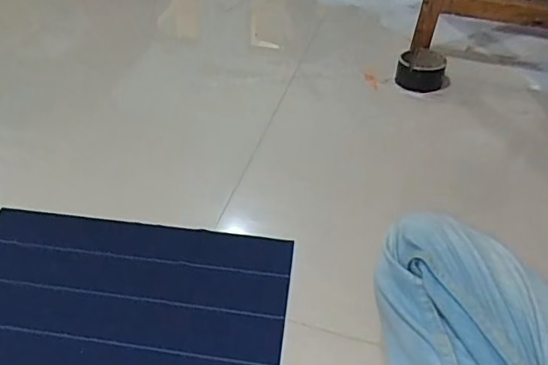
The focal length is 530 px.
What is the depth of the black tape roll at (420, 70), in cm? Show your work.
Edge pixels: (396, 70), (445, 70)
Physical size ~ 8.9 cm
Size in pixels = 445 - 396 = 49 px
Distance from the camera = focal length * physical size / size in pixels = 530 * 8.9 / 49 = 96.3 cm
